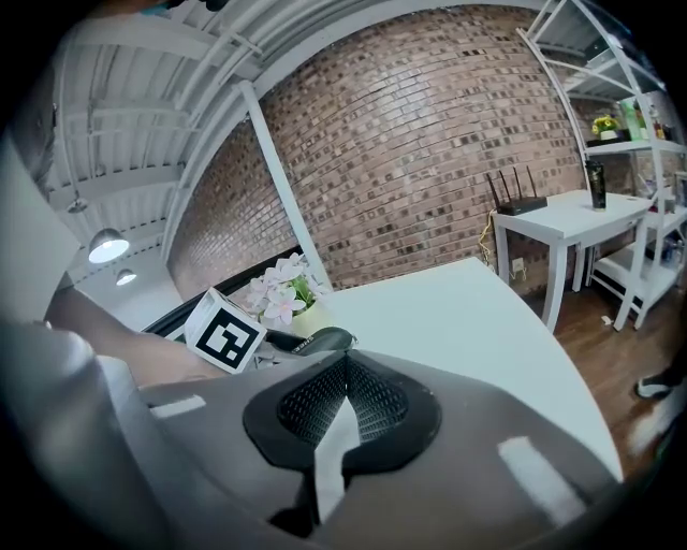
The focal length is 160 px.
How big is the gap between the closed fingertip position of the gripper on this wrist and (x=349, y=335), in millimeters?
186

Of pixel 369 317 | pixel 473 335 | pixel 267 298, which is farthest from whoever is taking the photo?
pixel 369 317

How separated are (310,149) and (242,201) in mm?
912

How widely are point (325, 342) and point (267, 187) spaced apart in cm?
144.9

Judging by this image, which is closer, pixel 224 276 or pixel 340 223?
pixel 340 223

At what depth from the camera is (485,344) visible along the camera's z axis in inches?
6.96

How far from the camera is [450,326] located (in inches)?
9.60

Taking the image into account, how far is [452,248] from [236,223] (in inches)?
79.37

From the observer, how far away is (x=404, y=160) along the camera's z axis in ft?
2.751

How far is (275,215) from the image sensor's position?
132.4 centimetres

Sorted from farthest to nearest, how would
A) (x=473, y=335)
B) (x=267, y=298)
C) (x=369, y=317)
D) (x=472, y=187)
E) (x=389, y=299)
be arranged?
(x=472, y=187), (x=389, y=299), (x=369, y=317), (x=267, y=298), (x=473, y=335)

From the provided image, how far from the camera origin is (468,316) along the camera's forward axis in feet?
0.784

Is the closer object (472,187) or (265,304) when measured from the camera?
(265,304)

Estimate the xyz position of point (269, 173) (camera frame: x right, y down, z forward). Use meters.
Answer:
(-0.648, -0.831, 1.186)

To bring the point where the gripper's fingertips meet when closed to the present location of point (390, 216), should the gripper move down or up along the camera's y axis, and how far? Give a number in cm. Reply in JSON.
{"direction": "up", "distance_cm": 40.8}

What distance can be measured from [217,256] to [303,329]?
2.356 metres

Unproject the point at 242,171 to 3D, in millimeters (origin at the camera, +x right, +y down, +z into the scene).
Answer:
(-1006, -965, 1265)

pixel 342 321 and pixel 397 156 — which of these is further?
pixel 397 156

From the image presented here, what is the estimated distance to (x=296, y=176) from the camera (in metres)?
1.116

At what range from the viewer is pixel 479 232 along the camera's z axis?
833 mm

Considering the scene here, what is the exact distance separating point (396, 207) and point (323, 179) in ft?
1.800

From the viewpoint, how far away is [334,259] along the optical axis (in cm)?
127.9

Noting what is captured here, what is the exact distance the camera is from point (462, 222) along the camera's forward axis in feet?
2.803

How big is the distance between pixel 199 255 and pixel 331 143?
2.727 meters

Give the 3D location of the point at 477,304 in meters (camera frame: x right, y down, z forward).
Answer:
(0.244, 0.063, 0.251)

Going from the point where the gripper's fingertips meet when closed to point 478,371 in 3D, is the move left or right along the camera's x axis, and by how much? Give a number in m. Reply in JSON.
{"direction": "right", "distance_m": 0.174}

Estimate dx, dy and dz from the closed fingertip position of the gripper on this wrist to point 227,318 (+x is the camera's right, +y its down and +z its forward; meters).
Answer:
(-0.131, 0.002, 0.053)
